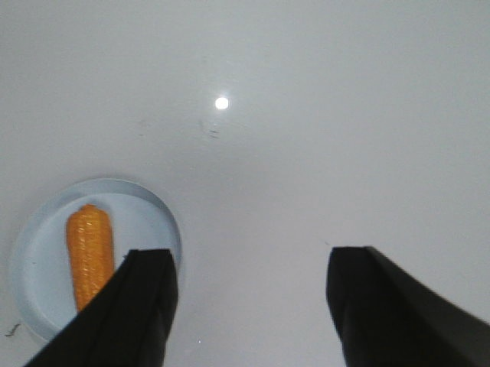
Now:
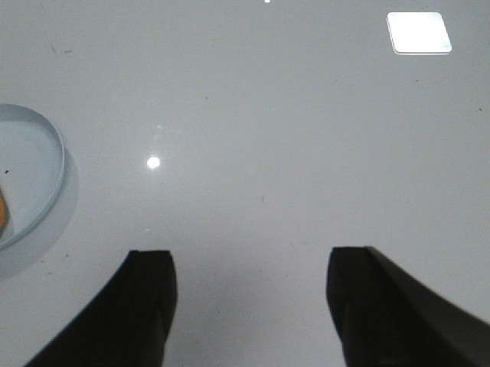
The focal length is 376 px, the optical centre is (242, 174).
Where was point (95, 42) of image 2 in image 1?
[240, 134]
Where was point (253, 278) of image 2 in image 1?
out of view
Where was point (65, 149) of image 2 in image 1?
[183, 257]
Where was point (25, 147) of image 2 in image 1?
[149, 241]
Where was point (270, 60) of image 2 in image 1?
[407, 228]
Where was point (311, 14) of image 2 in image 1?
[468, 184]
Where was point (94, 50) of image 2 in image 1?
[237, 144]
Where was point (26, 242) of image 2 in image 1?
hidden
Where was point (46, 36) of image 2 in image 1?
[196, 108]
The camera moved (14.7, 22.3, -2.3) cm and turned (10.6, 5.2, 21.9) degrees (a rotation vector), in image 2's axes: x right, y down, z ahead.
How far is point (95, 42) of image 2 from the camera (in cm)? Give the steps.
In image 1: (240, 134)
Lens distortion: small
With the camera's turn undone = (240, 134) rotated by (-10.6, -5.2, -21.9) degrees = (205, 212)
Disparity in y = 212 - 42 = 170 px
Pixels from centre = 212 - 174 = 38 px
Depth = (focal length * move down - pixels from centre * move ahead) / disparity = (376 * 22.3 - 38 * (-2.3)) / 170 = (8384.8 - (-87.4)) / 170 = 8472.2 / 170 = 49.8 cm
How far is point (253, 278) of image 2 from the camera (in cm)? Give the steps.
In image 1: out of view, so can't triangulate
Depth by eye: about 35.2 cm
